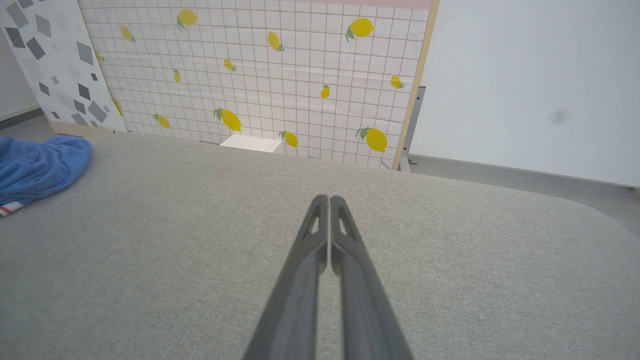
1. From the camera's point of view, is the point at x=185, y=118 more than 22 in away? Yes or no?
yes
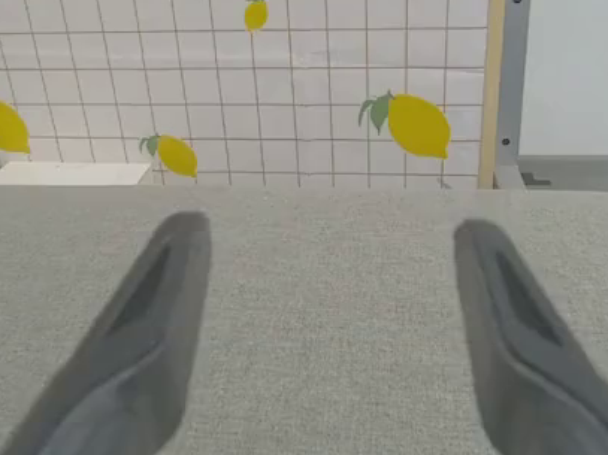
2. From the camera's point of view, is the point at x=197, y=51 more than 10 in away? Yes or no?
yes
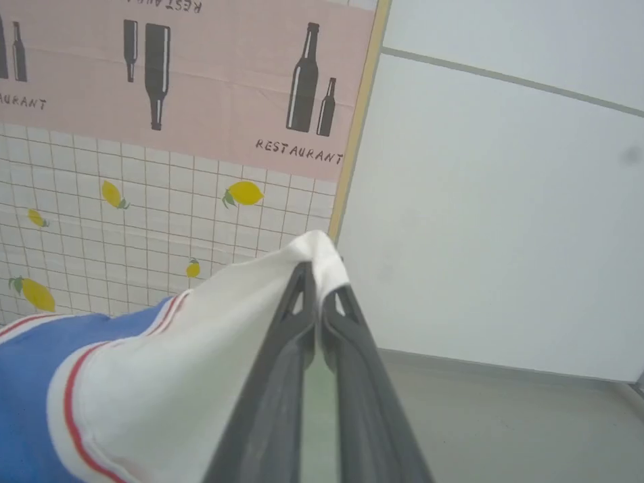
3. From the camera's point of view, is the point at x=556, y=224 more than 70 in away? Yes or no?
no
